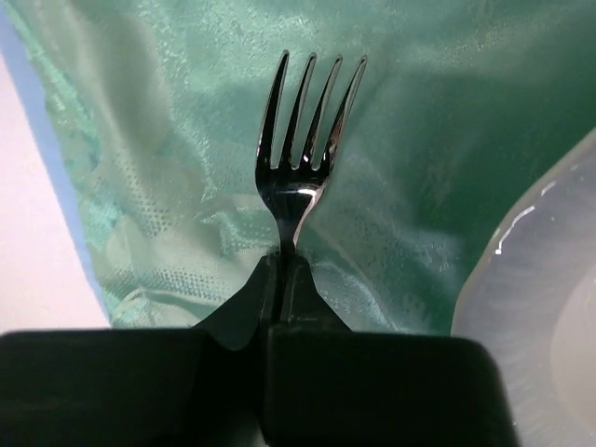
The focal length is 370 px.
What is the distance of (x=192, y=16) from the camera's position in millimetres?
105

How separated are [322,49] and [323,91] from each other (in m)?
0.012

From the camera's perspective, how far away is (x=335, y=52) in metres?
0.104

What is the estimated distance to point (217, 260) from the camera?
15.7 centimetres

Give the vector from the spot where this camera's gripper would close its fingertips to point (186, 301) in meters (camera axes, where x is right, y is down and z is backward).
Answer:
(-0.048, 0.019, -0.027)

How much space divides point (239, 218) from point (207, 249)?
0.023 metres

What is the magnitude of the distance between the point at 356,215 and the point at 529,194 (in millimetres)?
56

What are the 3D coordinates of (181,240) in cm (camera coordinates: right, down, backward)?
(-5.0, 0.6, -15.5)

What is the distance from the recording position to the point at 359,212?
0.133 m

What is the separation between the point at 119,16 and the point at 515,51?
0.367ft

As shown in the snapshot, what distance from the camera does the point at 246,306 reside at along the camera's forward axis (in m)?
0.094

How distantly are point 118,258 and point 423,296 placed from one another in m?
0.137

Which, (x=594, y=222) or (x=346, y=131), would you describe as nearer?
(x=594, y=222)

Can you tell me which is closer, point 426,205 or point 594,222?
point 594,222

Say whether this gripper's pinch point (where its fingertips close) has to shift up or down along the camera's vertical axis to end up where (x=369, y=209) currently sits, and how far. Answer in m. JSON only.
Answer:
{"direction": "up", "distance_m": 0.023}

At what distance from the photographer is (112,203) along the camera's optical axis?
152mm

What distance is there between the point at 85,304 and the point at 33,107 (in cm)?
11.4

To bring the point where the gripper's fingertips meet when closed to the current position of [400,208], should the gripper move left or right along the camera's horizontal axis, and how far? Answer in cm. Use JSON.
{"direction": "right", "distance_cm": 4.2}

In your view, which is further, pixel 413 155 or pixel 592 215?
pixel 413 155

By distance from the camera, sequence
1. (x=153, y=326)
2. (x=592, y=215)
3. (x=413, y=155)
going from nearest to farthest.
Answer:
(x=592, y=215) < (x=413, y=155) < (x=153, y=326)

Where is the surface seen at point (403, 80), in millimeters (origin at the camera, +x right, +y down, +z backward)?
(30, -42, -104)

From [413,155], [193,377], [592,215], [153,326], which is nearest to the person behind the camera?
[193,377]

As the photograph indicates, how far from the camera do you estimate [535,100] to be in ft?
0.329

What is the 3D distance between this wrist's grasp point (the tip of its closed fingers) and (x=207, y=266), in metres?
0.036

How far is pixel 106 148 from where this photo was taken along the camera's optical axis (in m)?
0.137

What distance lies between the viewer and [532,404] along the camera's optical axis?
13.2 cm

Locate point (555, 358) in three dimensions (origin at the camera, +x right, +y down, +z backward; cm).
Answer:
(9.2, 4.7, -12.9)
